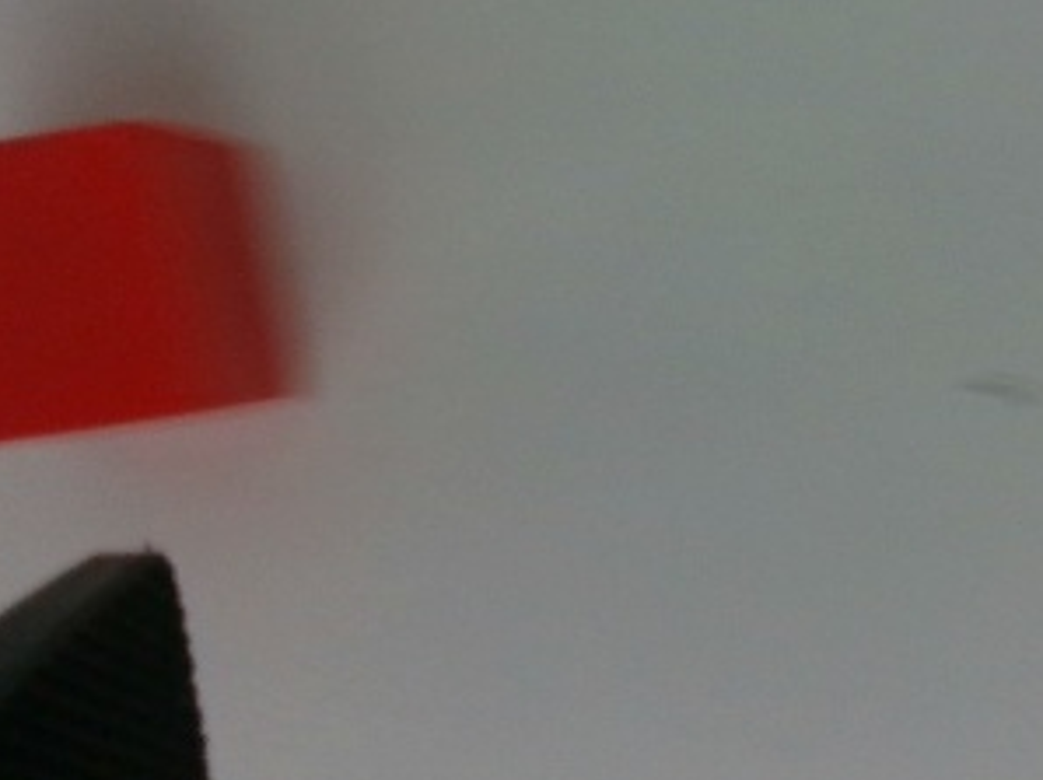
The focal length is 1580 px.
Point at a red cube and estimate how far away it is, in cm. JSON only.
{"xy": [85, 285], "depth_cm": 25.8}
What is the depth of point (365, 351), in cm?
30.8
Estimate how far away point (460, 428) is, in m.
0.307
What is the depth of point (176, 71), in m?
0.311
